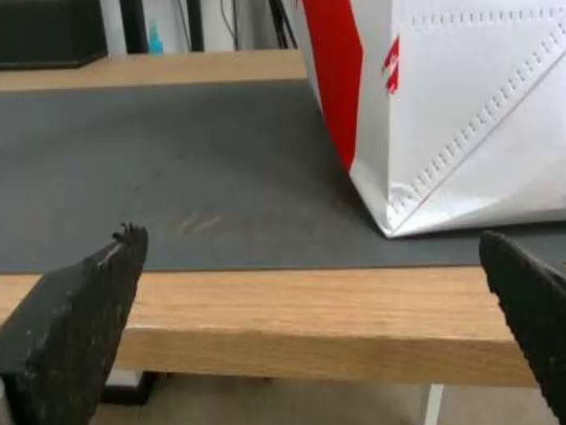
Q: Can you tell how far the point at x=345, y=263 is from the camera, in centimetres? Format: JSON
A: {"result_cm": 25.3}
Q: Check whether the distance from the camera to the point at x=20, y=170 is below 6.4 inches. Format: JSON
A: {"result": false}
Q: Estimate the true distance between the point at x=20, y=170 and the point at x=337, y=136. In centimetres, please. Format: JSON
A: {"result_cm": 29.7}
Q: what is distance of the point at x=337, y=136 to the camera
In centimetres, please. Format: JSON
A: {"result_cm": 29.0}
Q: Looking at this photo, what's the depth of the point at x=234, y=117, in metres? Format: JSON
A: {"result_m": 0.469}
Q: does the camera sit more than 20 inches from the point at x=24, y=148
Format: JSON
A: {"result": false}
